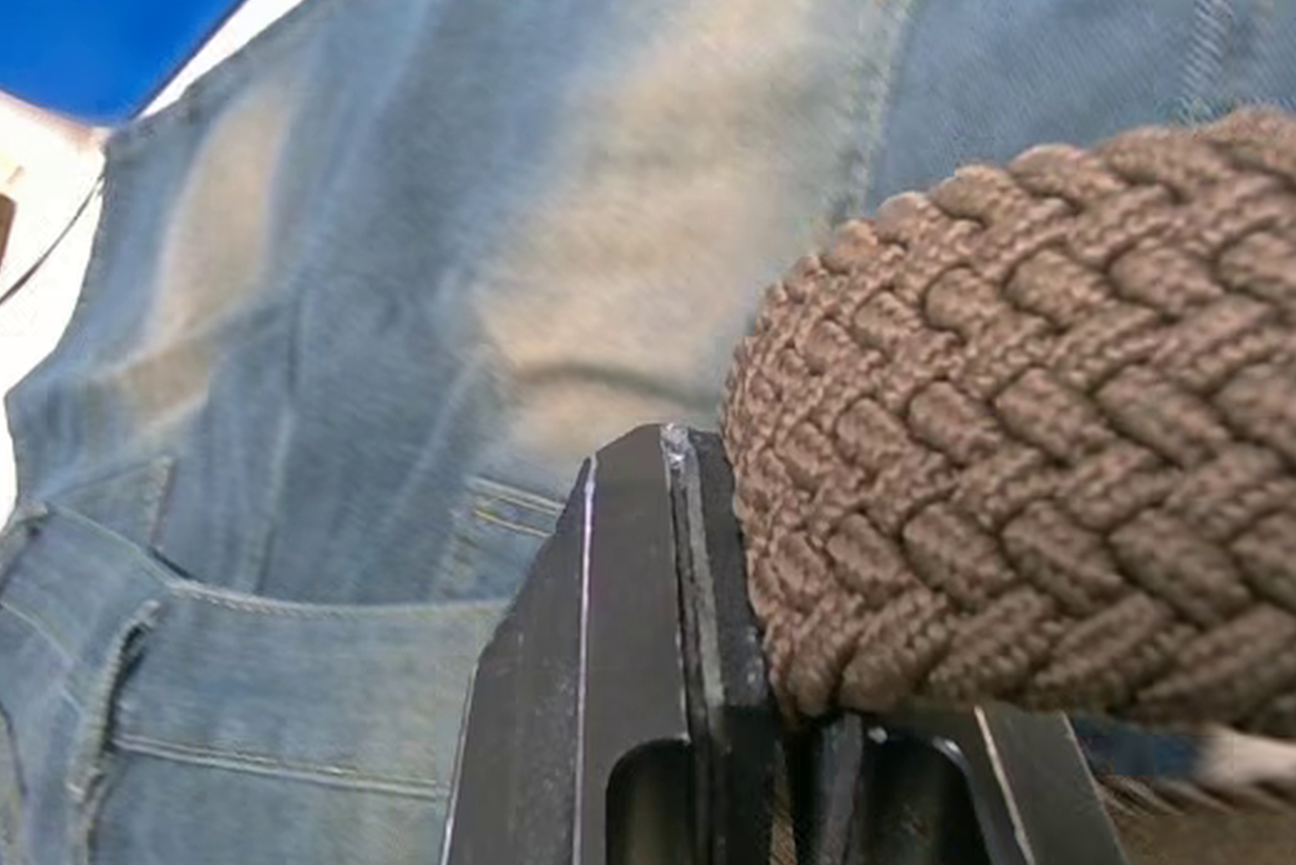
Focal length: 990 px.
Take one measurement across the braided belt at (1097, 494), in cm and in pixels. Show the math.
Physical size ≈ 3.5 cm
Edges: (1097, 145), (1097, 709)
Size in the image = 709 − 145 = 564 px
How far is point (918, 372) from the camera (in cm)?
6.2
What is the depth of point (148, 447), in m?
0.388
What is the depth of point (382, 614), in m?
0.245
